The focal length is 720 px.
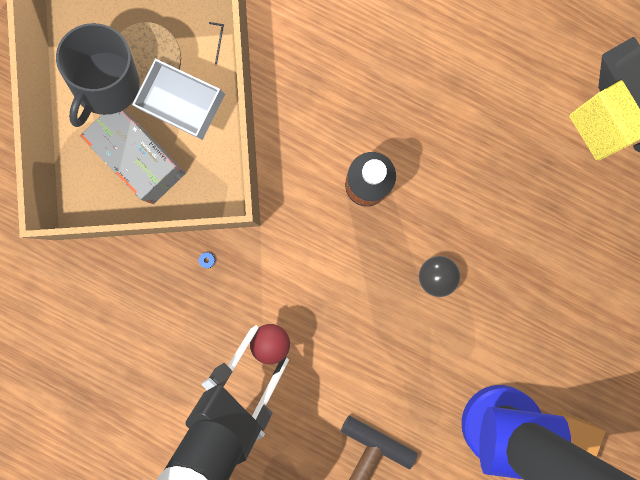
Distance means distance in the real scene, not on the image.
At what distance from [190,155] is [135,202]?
4.12 inches

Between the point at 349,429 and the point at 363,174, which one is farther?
the point at 349,429

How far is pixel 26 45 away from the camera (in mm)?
969

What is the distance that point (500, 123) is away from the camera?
1048 millimetres

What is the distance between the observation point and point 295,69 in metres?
1.051

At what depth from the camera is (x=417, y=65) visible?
3.448ft

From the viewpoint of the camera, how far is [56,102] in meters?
1.048

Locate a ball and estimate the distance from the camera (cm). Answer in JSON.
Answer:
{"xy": [270, 344], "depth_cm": 91.0}

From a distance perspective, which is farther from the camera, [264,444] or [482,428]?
[264,444]

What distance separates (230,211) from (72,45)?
30.5cm

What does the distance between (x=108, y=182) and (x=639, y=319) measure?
2.602ft

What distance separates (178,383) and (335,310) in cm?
25.0

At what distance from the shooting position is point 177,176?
1019mm

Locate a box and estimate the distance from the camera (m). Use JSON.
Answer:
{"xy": [133, 155], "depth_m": 0.969}

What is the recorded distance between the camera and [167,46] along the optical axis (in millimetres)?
984

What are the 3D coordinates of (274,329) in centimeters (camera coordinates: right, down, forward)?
(-5.8, 11.5, 92.1)

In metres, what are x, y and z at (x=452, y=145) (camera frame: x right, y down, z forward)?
(0.193, -0.138, 1.047)

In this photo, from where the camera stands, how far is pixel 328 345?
1.038 metres

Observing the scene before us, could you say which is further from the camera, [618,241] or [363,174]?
[618,241]
